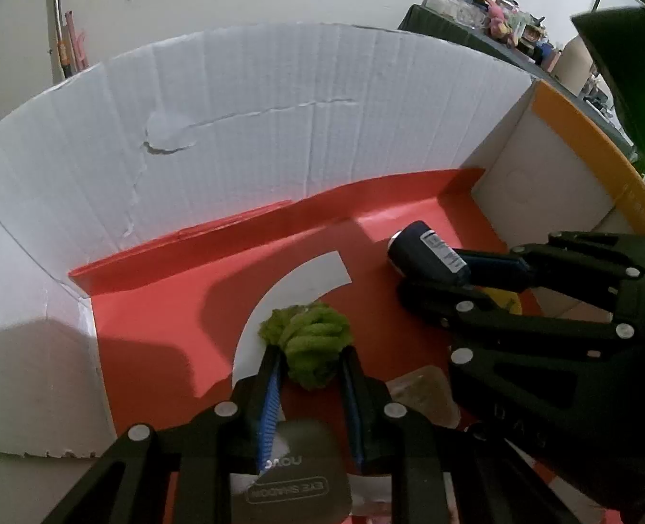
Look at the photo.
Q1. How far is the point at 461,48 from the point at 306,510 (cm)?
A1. That's roughly 19.7 centimetres.

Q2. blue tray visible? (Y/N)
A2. N.

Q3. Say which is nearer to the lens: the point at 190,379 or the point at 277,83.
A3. That would be the point at 277,83.

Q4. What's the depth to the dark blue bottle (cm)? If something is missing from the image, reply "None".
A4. Somewhere near 13.5 centimetres.

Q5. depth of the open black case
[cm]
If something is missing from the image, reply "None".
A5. None

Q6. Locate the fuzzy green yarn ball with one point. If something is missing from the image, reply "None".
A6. 308,332

